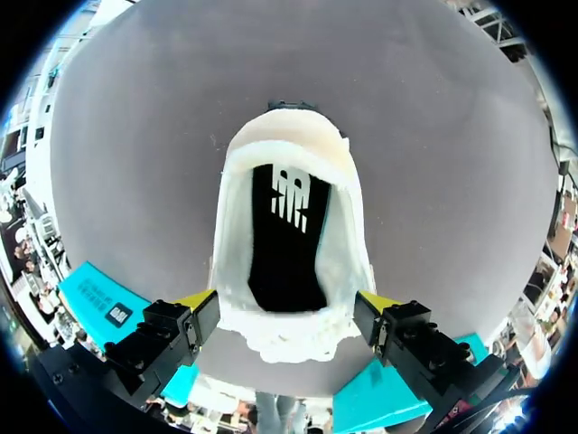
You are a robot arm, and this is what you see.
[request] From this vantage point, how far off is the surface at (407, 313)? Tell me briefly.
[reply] 63 mm from the camera.
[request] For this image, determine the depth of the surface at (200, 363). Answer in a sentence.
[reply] I'd say 369 mm.
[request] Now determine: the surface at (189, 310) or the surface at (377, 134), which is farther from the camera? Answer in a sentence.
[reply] The surface at (377, 134) is further away.
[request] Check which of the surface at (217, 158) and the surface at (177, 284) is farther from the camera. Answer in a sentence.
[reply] The surface at (177, 284) lies farther out.
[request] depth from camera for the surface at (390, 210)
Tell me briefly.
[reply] Around 180 mm.
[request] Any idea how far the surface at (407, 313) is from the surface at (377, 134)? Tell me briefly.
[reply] About 157 mm.
